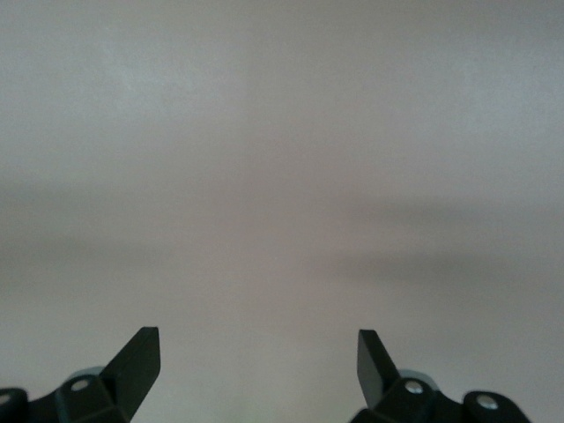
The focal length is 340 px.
Q1. Which is closer: the spot at (239, 382), the spot at (524, 142)?
A1. the spot at (524, 142)

Q2. Would you say the spot at (478, 248) lies more than 20 cm from where the camera is?
A2. yes

Q3. Could you tell me how far apart the spot at (478, 248) and the spot at (258, 296) really are? [cm]
A3. 34.5 cm

